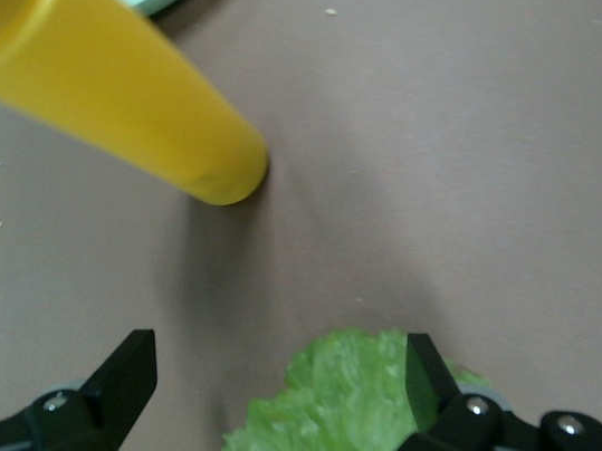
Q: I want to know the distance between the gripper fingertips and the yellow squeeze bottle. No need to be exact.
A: The yellow squeeze bottle lies roughly 12 cm from the fingertips.
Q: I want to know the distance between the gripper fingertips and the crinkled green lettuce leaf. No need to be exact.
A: The crinkled green lettuce leaf lies roughly 4 cm from the fingertips.
